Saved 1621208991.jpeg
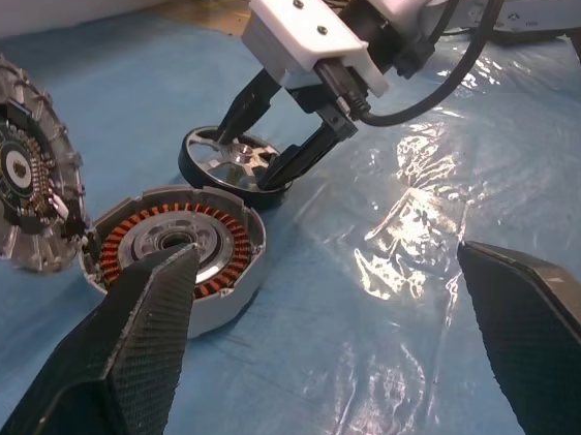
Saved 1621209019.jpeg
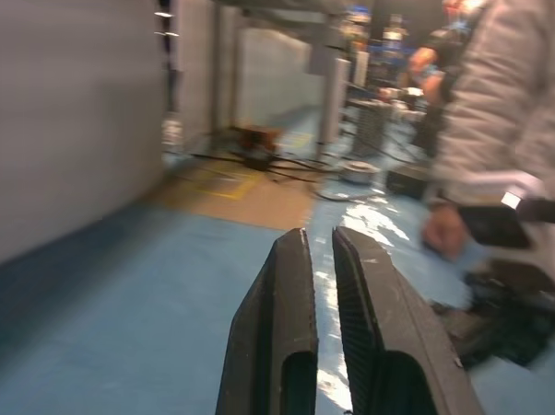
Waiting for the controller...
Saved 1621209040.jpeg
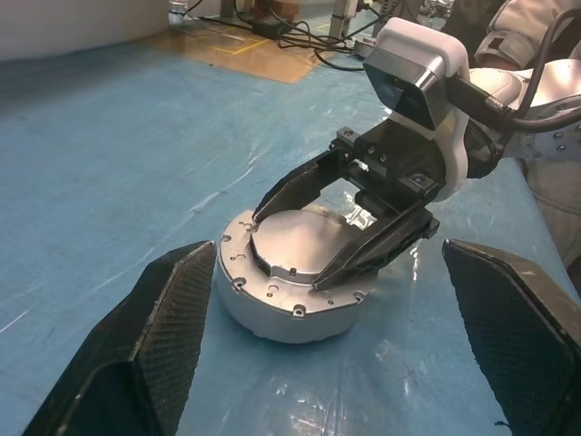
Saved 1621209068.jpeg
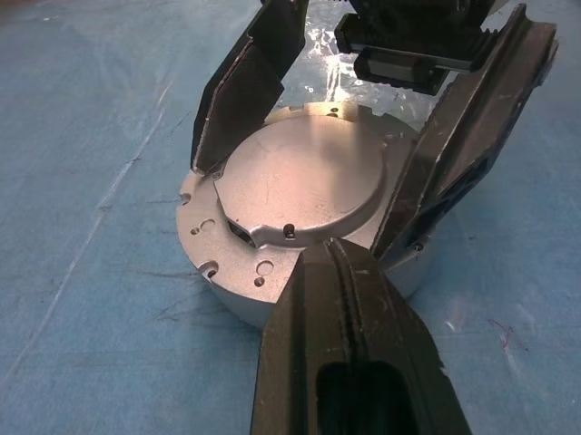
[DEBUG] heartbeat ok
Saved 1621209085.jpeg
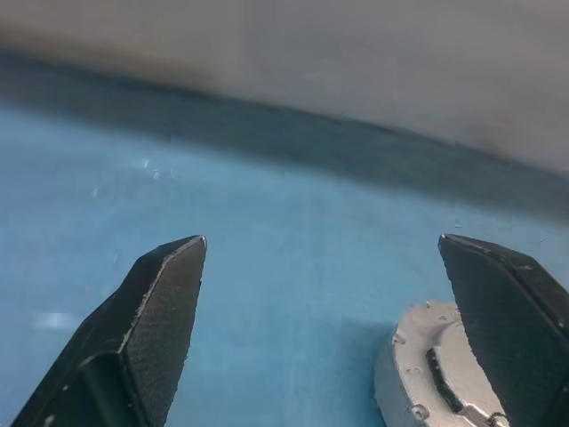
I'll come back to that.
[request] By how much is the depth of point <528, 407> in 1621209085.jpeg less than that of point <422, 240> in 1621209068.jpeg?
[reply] 33 millimetres.
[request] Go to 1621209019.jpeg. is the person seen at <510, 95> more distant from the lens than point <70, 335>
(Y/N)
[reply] Y.
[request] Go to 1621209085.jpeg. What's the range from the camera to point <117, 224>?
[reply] 245 millimetres.
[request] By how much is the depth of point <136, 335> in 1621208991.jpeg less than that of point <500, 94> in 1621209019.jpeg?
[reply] 445 millimetres.
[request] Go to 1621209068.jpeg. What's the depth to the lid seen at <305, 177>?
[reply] 112 millimetres.
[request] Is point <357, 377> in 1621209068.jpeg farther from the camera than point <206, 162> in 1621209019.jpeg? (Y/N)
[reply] N.
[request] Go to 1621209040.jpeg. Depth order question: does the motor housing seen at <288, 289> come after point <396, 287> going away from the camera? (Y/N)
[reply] N.
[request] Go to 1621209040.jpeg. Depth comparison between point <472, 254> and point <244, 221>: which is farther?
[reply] Point <244, 221>.
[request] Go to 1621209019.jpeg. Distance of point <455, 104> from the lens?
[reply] 567 millimetres.
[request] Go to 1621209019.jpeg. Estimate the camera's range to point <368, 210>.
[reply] 711 millimetres.
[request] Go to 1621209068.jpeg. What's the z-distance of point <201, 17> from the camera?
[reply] 295 millimetres.
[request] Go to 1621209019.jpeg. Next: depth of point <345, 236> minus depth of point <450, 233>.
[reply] -457 millimetres.
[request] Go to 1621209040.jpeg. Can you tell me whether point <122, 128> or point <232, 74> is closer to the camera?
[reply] Point <122, 128>.
